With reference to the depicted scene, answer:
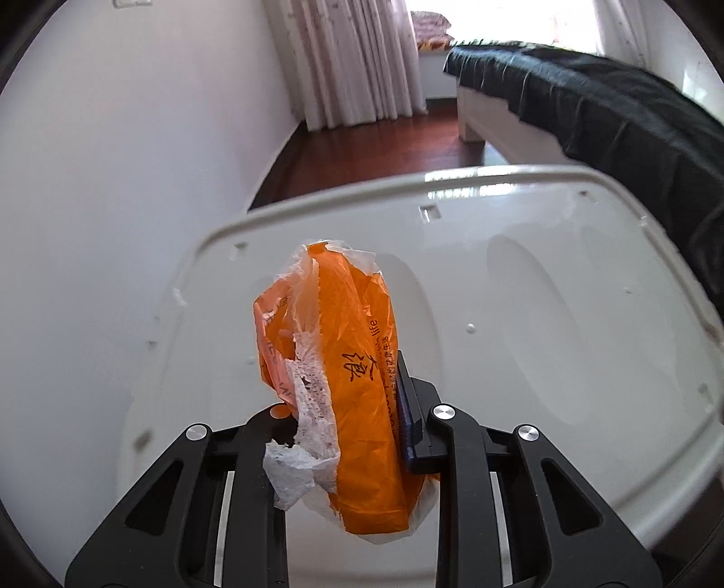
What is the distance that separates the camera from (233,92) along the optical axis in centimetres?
80.5

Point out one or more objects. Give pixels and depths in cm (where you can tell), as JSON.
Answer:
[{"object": "plain white wall", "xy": [113, 158]}, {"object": "crumpled orange plastic bag", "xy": [358, 362], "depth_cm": 8.2}, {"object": "bed", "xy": [507, 122], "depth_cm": 72.3}, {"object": "dark red wooden floor", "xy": [362, 149], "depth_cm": 135.8}, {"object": "dark blanket", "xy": [611, 109]}, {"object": "glossy white plastic tabletop", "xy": [543, 281], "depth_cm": 21.1}]

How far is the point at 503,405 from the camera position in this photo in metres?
0.158

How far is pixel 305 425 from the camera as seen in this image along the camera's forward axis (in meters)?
0.075

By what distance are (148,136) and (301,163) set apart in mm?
1022

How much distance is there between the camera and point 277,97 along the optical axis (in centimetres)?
125.4

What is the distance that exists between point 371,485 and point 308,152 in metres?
1.700

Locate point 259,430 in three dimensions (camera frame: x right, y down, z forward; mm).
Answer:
(-31, 41, 72)

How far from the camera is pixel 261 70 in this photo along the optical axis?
3.353 ft

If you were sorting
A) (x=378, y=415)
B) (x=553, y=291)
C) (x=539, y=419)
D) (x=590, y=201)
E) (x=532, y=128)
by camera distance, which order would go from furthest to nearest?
(x=532, y=128) > (x=590, y=201) > (x=553, y=291) > (x=539, y=419) > (x=378, y=415)

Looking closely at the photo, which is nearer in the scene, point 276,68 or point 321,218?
point 321,218

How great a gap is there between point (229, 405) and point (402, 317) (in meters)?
0.157

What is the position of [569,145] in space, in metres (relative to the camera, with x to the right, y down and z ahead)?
(0.422, -0.307, 0.390)

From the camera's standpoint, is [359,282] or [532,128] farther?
[532,128]

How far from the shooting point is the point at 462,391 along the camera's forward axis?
170 millimetres

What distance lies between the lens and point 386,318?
0.098 m

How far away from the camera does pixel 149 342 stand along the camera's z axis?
9.68 inches

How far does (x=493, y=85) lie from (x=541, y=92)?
0.265m
